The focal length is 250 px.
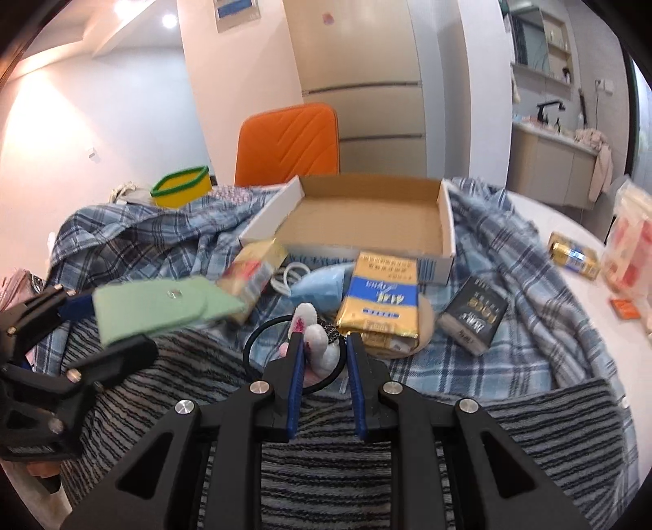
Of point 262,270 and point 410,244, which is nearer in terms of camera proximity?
point 262,270

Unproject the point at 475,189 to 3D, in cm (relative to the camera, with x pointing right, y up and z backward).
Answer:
(27.4, 15.7, -37.9)

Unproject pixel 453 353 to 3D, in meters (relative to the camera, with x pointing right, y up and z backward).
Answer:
(0.102, -0.063, -0.175)

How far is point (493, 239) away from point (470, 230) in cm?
4.8

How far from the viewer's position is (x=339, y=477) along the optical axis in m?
0.089

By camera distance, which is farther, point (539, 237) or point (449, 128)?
point (449, 128)

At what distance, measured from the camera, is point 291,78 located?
1184 mm

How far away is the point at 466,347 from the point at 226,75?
1.888 m

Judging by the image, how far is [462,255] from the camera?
259 millimetres

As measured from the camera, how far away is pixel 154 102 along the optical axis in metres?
1.894

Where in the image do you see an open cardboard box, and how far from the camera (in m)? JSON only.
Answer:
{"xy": [366, 215], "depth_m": 0.348}

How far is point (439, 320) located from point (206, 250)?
31.2cm

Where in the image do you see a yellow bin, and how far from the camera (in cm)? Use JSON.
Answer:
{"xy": [181, 191], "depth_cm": 43.4}

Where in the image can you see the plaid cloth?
[142,244]

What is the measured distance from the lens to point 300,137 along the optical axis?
1.772 feet

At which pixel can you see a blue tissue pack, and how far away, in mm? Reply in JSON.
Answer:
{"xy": [321, 285], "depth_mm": 188}

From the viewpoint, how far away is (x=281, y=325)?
0.736 ft

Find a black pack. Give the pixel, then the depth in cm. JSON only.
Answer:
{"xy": [474, 314], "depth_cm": 17.2}

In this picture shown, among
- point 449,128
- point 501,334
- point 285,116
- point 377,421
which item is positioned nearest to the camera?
point 377,421

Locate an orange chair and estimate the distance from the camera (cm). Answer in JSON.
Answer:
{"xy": [289, 142], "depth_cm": 56.3}

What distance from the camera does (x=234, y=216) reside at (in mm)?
396

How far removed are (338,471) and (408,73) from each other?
1171 millimetres

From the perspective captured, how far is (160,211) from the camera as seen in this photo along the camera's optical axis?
34.9cm
